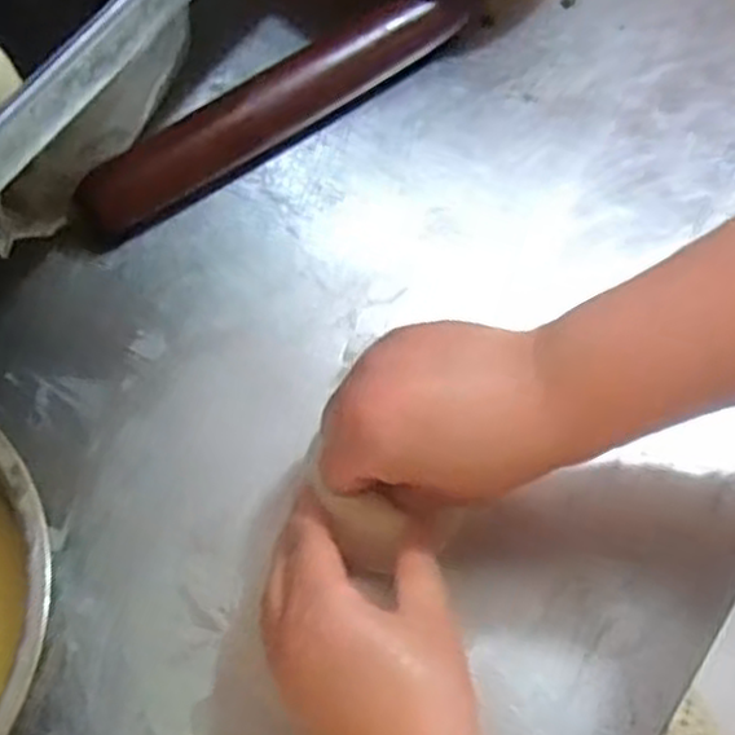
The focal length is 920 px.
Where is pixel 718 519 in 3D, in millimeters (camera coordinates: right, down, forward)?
(163, 71, 441)

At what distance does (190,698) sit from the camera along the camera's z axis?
39.8 cm

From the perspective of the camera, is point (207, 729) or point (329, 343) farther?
point (329, 343)

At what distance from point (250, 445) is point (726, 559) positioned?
229mm

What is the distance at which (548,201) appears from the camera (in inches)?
21.31

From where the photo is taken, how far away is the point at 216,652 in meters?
0.41

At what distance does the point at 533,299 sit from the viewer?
512 mm

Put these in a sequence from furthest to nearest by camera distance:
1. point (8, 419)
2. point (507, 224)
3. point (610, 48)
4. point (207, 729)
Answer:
point (610, 48) → point (507, 224) → point (8, 419) → point (207, 729)

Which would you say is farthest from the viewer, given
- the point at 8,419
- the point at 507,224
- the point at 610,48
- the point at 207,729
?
the point at 610,48

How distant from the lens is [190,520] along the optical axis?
441 millimetres

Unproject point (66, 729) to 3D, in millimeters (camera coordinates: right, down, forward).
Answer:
(-134, 161, 395)

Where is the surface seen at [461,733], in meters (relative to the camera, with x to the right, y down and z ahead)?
(0.033, 0.131, 0.330)

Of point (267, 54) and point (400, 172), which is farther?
point (267, 54)

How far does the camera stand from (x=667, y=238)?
52.5 cm

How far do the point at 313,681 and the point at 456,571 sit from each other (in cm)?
10.7

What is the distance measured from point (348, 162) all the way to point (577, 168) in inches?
5.27

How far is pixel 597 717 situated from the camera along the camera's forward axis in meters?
0.40

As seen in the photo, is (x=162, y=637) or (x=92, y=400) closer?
(x=162, y=637)

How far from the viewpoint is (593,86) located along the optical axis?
574 millimetres

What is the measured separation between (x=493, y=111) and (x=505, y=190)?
58mm

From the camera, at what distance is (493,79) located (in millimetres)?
580

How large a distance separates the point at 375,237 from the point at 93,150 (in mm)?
167

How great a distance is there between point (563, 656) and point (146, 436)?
22.5 centimetres
